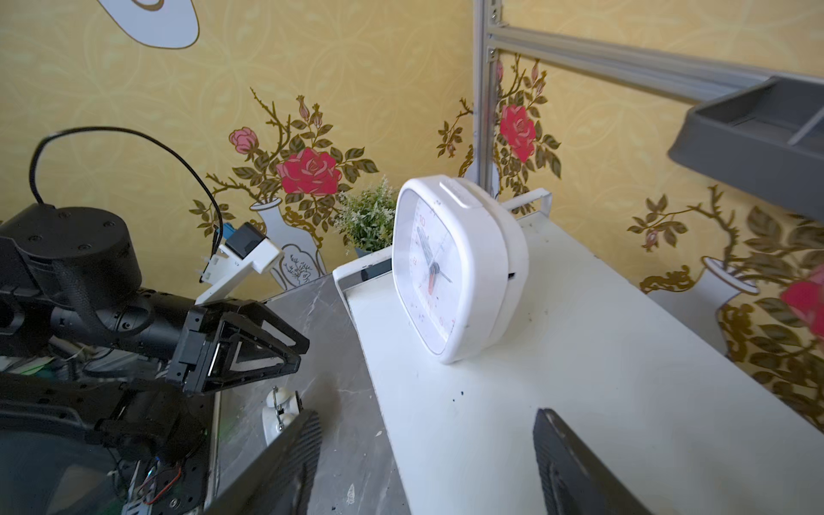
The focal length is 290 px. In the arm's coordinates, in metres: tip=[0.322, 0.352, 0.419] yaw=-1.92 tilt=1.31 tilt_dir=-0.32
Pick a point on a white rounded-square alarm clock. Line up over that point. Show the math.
White rounded-square alarm clock: at (460, 267)
Where the gripper would land: (435, 488)
Gap right in the image: about 0.018 m
Gap up in the image: about 0.059 m
Image right, in the arm's axes = (cos(yaw), sin(yaw)) = (cos(-1.92), sin(-1.92)) = (-0.342, -0.940)
Image up, in the arm's axes = (-sin(yaw), cos(yaw)) = (0.940, -0.342)
Move = gap right * image right + gap up * image up = 0.018 * (-0.342, -0.940) + 0.059 * (0.940, -0.342) = (0.049, -0.037) m
Target = tip + move = (0.322, 0.352) + (0.049, -0.037) = (0.371, 0.315) m
Length of the move = sqrt(0.049^2 + (-0.037)^2) = 0.061 m
Lined up already (within 0.02 m)? 0.061 >= 0.02, so no
